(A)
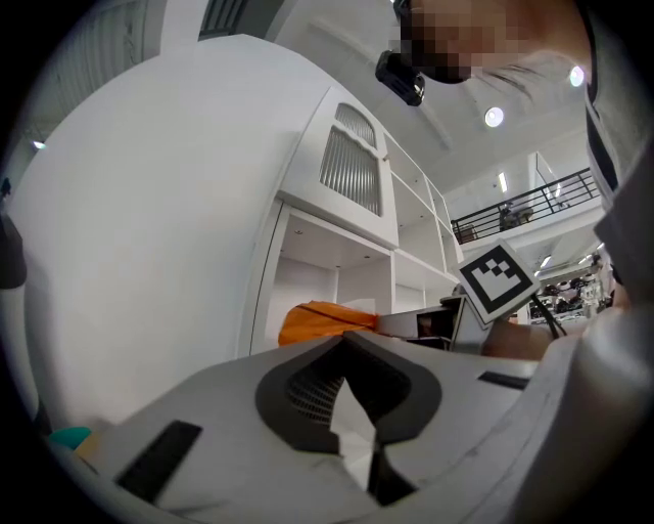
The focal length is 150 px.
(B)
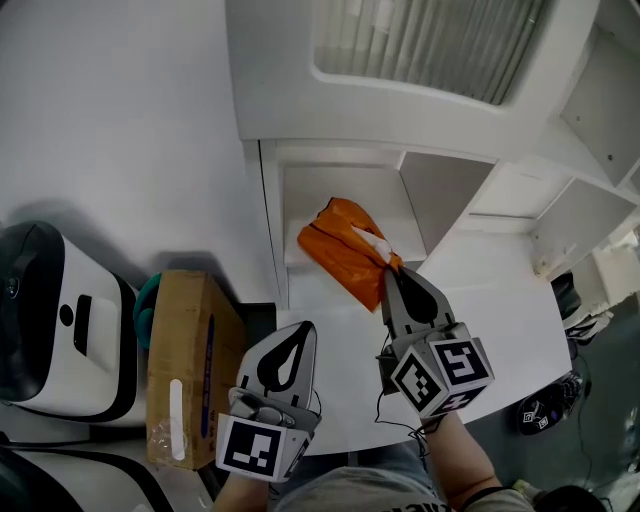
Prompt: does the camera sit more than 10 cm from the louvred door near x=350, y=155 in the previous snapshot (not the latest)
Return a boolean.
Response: True

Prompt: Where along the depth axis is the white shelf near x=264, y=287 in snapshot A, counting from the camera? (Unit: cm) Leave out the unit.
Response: 19

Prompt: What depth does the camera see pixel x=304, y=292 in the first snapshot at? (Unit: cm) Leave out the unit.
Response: 46

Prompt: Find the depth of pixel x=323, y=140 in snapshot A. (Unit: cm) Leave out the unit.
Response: 28

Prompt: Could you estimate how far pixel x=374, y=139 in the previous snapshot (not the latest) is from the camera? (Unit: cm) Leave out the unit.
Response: 42

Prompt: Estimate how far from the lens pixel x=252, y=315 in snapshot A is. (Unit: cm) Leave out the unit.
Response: 17

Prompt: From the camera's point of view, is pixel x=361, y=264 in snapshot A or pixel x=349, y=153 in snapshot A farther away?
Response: pixel x=361, y=264 in snapshot A

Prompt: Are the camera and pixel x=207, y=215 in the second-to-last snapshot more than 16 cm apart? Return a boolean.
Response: True

